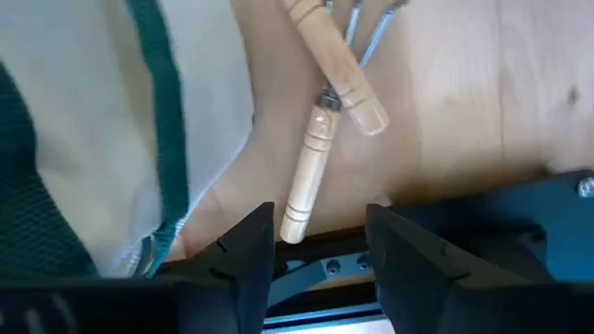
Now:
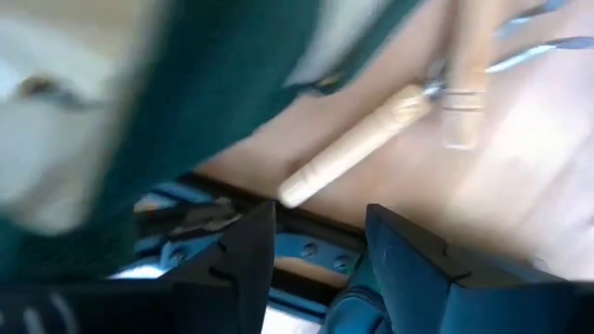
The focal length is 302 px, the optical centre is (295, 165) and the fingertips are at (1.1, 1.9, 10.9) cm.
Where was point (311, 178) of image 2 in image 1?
[294, 214]
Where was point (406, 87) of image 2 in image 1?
[313, 107]
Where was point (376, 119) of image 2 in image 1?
[307, 145]
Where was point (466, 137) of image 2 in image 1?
[377, 121]
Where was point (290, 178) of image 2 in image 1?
[283, 220]
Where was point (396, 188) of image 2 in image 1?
[372, 178]
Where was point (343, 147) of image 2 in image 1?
[300, 179]
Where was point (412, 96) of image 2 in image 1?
[319, 114]
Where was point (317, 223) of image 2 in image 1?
[329, 240]
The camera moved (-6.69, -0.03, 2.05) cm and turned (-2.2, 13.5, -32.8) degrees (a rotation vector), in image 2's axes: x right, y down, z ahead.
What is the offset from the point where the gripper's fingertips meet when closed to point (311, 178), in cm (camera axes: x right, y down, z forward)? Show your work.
Same point in image 1: (294, 214)
Lens distortion: small
Without the rotation = (294, 214) rotated by (2.2, -13.5, 32.8) degrees = (201, 175)
Parallax in x = 201 - 311 = -110 px
Pixels from centre = 201 - 295 = -94 px
Depth = (focal length × move right - pixels from centre × move ahead) / parallax = (302 × (-6.69) - (-94) × 2.05) / (-110) = (-2020.38 - (-192.7)) / (-110) = -1827.68 / (-110) = 16.6 cm
Right of the camera = (x - centre x) × depth / focal length = (311 - 295) × 16.6 / 302 = 0.9 cm
Down from the camera = (y - centre y) × depth / focal length = (178 - 165) × 16.6 / 302 = 0.7 cm
Offset = (right, down, depth) - fingertips = (0.9, 0.7, 16.6) - (1.1, 1.9, 10.9) = (-0.2, -1.2, 5.7) cm
Between the fingers? no
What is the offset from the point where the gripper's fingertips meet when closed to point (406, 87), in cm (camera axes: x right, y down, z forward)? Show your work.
Same point in image 1: (313, 107)
Lens distortion: small
Without the rotation = (313, 107) rotated by (2.2, -13.5, 32.8) degrees = (277, 95)
Parallax in x = 277 - 406 = -129 px
Pixels from centre = 277 - 295 = -18 px
Depth = (focal length × move right - pixels from centre × move ahead) / parallax = (302 × (-6.69) - (-18) × 2.05) / (-129) = (-2020.38 - (-36.9)) / (-129) = -1983.48 / (-129) = 15.4 cm
Right of the camera = (x - centre x) × depth / focal length = (406 - 295) × 15.4 / 302 = 5.7 cm
Down from the camera = (y - centre y) × depth / focal length = (87 - 165) × 15.4 / 302 = -4.0 cm
Offset = (right, down, depth) - fingertips = (5.7, -4.0, 15.4) - (1.1, 1.9, 10.9) = (4.6, -5.9, 4.5) cm
Between the fingers? no
